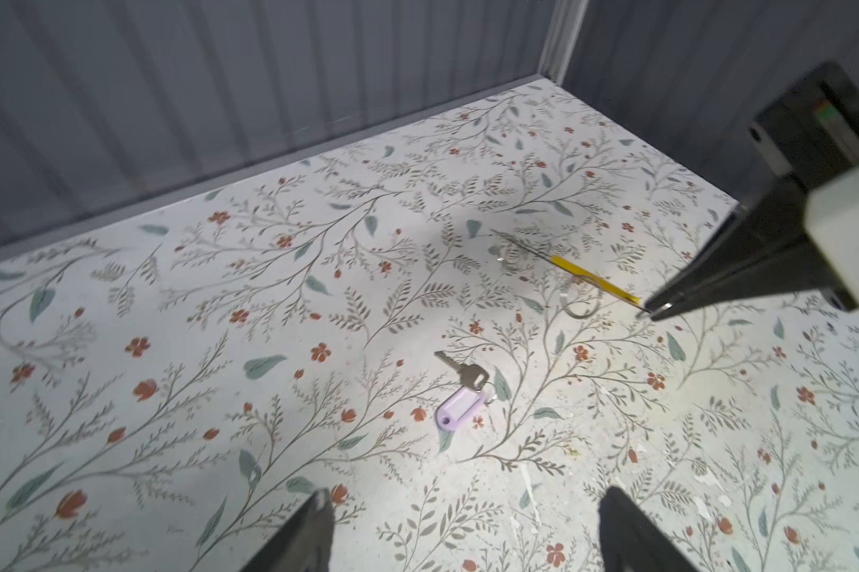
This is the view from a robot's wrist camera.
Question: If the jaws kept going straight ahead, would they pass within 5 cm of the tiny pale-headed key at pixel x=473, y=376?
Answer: No.

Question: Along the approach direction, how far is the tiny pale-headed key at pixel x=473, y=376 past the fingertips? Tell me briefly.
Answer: Still 19.7 cm.

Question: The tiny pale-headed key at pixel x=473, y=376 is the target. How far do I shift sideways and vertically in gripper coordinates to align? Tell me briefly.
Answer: Go 1.1 cm right and 10.8 cm down.

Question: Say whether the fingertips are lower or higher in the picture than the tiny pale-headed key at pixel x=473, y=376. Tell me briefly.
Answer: The fingertips are lower in the picture.

